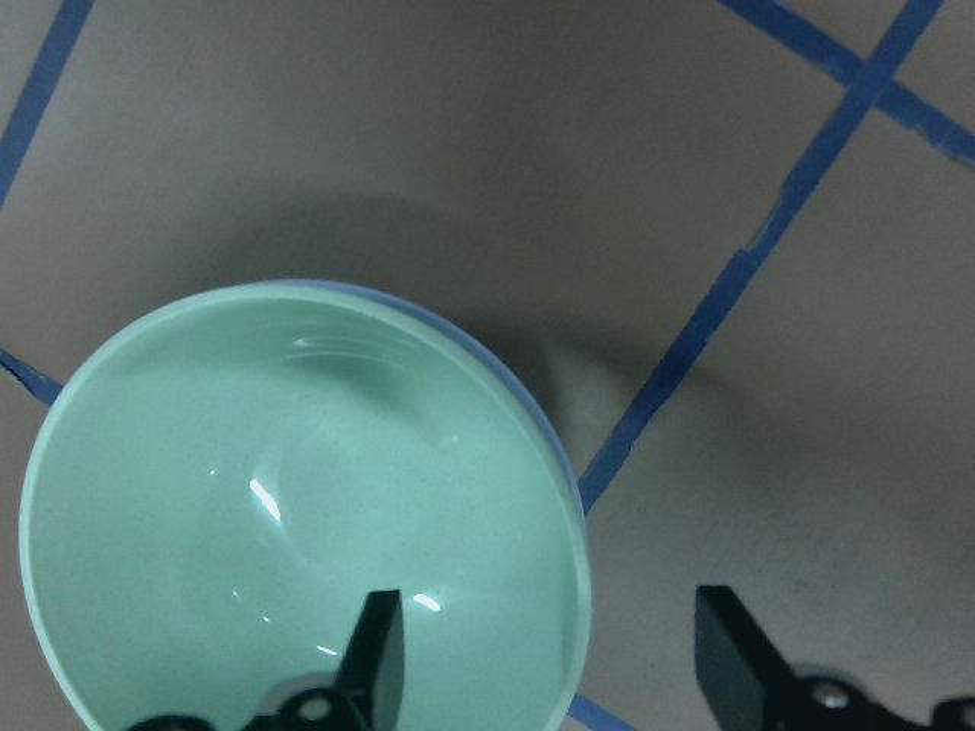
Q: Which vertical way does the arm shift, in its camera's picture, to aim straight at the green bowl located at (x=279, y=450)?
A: up
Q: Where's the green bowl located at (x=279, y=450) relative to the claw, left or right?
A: left
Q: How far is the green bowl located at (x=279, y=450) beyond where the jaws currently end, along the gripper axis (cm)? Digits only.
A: 8.8
